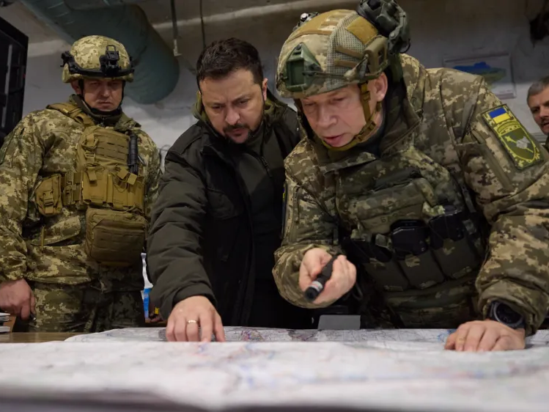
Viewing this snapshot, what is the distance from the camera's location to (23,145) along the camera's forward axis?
67.8 inches

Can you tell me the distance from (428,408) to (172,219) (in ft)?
3.24

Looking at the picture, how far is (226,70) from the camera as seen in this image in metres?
1.34

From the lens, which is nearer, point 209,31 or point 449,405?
point 449,405

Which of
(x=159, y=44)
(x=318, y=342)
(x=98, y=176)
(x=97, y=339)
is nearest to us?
(x=318, y=342)

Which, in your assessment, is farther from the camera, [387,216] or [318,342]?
[387,216]

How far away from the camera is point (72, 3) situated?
2.59 metres

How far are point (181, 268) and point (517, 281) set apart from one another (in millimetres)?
682

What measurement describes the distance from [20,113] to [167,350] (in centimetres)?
190

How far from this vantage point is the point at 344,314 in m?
1.23

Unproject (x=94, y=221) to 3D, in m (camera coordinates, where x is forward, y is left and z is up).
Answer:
(1.63, 0.60, -0.05)

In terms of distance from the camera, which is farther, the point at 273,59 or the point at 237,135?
the point at 273,59

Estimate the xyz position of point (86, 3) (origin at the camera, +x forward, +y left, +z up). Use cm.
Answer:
(260, 100, 107)

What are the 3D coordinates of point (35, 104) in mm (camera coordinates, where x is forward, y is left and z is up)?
(3873, 1888, 802)

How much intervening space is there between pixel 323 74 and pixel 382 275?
1.60ft

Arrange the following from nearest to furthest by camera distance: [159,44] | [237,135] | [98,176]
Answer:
1. [237,135]
2. [98,176]
3. [159,44]

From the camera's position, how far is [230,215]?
147 centimetres

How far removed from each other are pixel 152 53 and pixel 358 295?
2520mm

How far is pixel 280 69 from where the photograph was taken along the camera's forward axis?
39.9 inches

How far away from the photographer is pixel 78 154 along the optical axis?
175 centimetres

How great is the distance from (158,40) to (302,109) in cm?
251

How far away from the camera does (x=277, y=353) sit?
2.13ft

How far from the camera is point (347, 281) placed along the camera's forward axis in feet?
3.13
